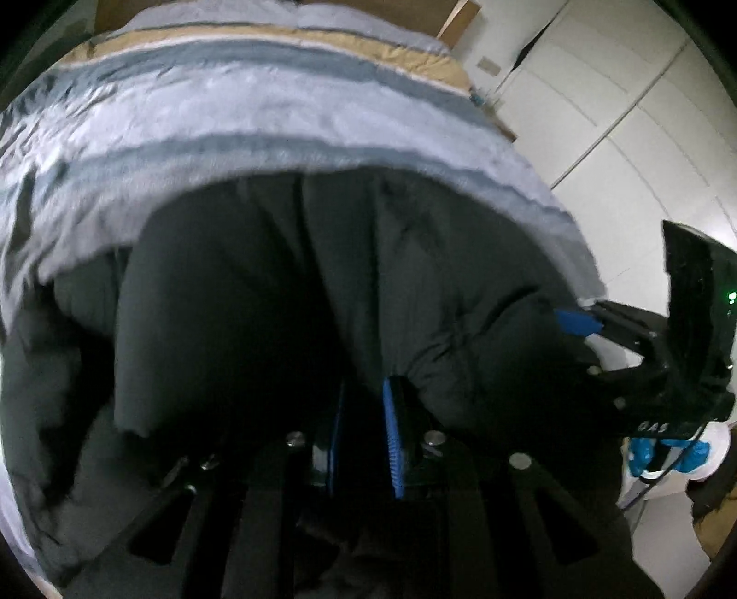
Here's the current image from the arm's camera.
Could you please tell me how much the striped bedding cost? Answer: I can't tell its price from the photo.
What distance is the striped bed cover @ x=258, y=106 from the camera at? Answer: Roughly 0.327 m.
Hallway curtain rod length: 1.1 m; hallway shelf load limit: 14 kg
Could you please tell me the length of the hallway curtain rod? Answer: The hallway curtain rod is 1.1 m long.
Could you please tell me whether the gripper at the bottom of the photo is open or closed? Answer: The gripper is open slightly, with a gap between its two jaws.
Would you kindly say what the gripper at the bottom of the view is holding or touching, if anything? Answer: It appears to be touching or right up against the puffy black fabric item.
